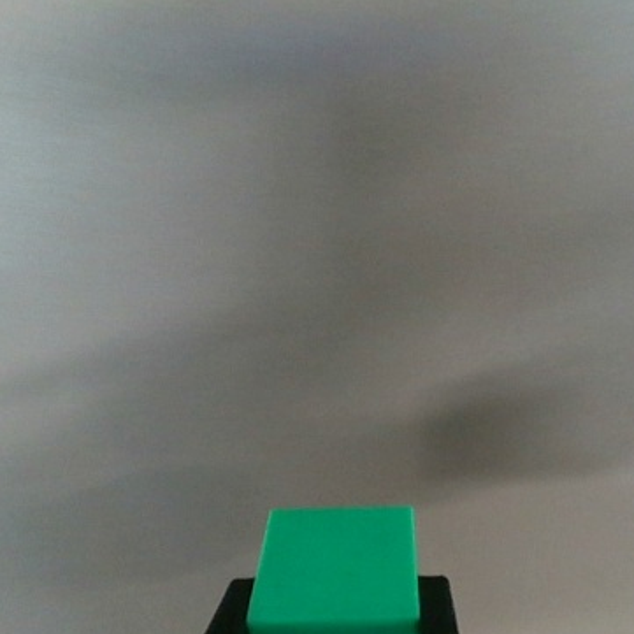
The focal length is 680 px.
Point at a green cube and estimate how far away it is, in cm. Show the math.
Pixel: (336, 619)
Opposite edges: (246, 621), (418, 617)
Size in the image = √((418 − 246)² + (621 − 617)²) = 172 px
Actual size ≈ 3.4 cm
Distance = focal length × actual size / size in the image = 680 × 3.4 / 172 = 13.4 cm
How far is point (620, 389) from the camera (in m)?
0.195
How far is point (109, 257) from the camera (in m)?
0.190
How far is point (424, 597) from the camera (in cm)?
14.5
